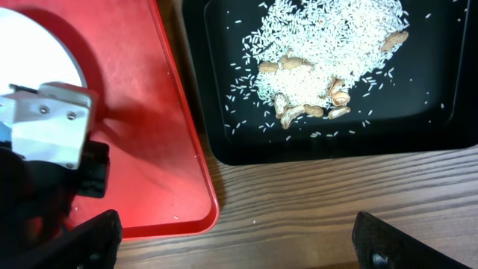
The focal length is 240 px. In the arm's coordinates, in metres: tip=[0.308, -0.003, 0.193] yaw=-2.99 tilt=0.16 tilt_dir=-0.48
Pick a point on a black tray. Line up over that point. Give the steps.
Black tray: at (414, 126)
Spot straight below the gripper: (260, 108)
Gap right in the picture ≈ 0.168 m
Gap up in the picture ≈ -0.014 m
Picture right, in the arm's axes = (cos(yaw), sin(yaw)) = (cos(-2.99), sin(-2.99)) = (-0.989, -0.151)
Picture up, in the arm's axes = (-sin(yaw), cos(yaw)) = (0.151, -0.989)
Move = gap right × picture right + gap up × picture up = 0.168 × (-0.989, -0.151) + (-0.014) × (0.151, -0.989) = (-0.168, -0.012) m
New position = tip + move = (0.308, -0.003) + (-0.168, -0.012) = (0.140, -0.015) m
Distance to move = √((-0.168)² + (-0.012)²) = 0.168 m
Lined up before the move (within 0.02 m)? 0.168 ≥ 0.02, so no
